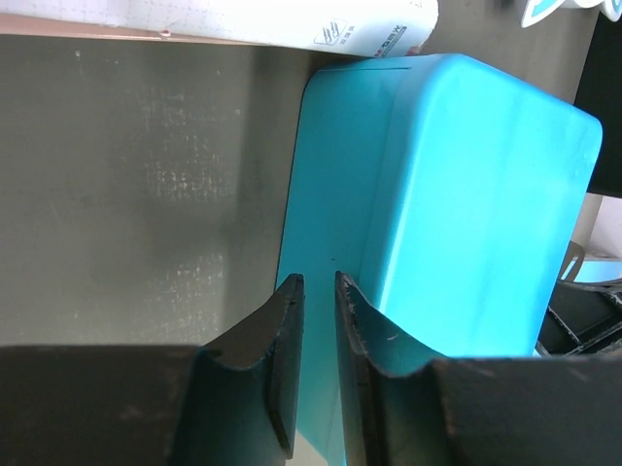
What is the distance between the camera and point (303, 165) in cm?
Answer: 16.6 centimetres
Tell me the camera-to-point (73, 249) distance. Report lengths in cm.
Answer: 12.4 centimetres
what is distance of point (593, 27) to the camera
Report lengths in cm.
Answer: 35.1 centimetres
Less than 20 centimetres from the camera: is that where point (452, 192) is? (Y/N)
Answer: Y
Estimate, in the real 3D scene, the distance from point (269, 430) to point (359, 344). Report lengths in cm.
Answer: 2.6 centimetres
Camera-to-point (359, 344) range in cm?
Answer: 8.0 centimetres
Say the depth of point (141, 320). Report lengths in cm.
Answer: 14.6 centimetres
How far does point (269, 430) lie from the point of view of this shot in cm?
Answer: 6.3 centimetres
